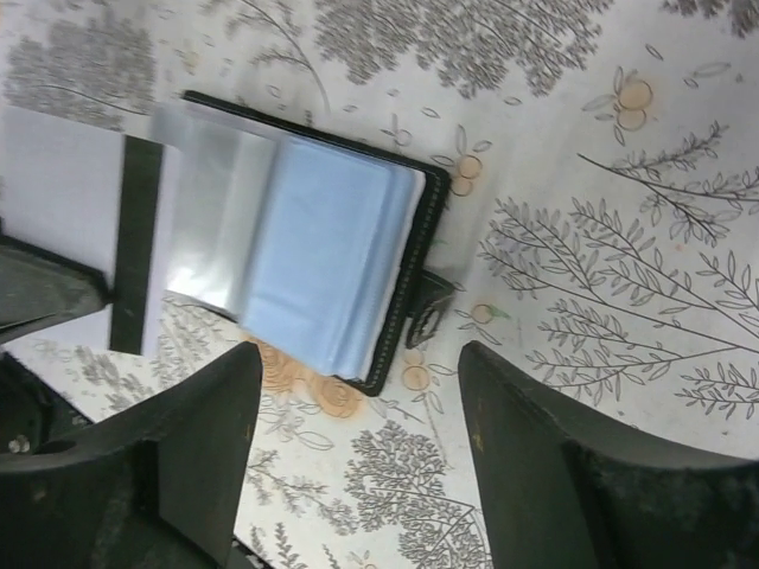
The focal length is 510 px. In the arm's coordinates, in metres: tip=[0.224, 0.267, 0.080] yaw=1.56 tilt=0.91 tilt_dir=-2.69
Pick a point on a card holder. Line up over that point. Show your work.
Card holder: pixel (414, 293)
Spot straight below the gripper: (449, 319)
Offset right in the picture: about -0.014 m
Offset up in the picture: about 0.011 m
Picture right, in the arm's axes = (cos(yaw), sin(yaw)) = (cos(1.56), sin(1.56)) = (0.011, 1.000)
Picture up, in the arm's axes = (-sin(yaw), cos(yaw)) = (-1.000, 0.011)
Move = offset right * picture right + offset up * picture up = -0.014 * (0.011, 1.000) + 0.011 * (-1.000, 0.011) = (-0.011, -0.014) m
New position = tip + move = (0.224, 0.267) + (-0.011, -0.014) = (0.213, 0.253) m
Length of the move = sqrt((-0.011)^2 + (-0.014)^2) = 0.018 m
Lined up before moving (within 0.02 m)? 0.018 < 0.02, so yes
